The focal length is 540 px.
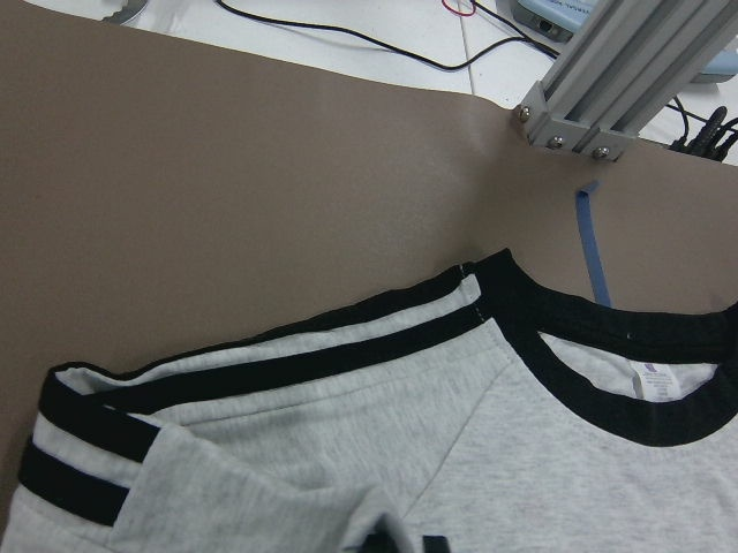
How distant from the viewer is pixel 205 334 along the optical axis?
0.221 meters

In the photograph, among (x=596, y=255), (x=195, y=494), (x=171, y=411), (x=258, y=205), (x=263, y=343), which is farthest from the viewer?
(x=596, y=255)

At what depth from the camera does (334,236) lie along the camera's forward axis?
26.1 centimetres

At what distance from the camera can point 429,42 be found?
535 mm

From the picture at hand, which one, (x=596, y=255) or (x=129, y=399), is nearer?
(x=129, y=399)

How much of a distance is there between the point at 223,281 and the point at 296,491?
0.096 meters

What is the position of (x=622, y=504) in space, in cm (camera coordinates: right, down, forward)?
(11.2, 9.9, 23.6)

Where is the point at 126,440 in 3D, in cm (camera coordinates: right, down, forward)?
(-8.1, 5.4, 17.8)

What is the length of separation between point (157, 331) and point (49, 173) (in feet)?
0.292

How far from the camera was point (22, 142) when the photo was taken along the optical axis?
9.36 inches

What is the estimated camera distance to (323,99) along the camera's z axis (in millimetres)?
304

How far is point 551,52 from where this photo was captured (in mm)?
585

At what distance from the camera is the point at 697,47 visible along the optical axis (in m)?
0.270

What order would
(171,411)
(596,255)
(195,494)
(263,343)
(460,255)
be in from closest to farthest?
(195,494), (171,411), (263,343), (460,255), (596,255)

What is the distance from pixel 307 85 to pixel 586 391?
221 millimetres

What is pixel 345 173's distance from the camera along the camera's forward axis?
0.282 meters

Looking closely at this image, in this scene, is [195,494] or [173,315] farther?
[173,315]

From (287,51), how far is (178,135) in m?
0.247

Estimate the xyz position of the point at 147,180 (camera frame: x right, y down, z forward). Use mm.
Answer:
(-102, -46, 247)

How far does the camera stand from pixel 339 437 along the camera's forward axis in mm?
216

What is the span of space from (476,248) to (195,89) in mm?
170

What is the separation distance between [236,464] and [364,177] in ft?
0.528

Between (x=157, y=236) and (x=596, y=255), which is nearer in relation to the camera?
(x=157, y=236)
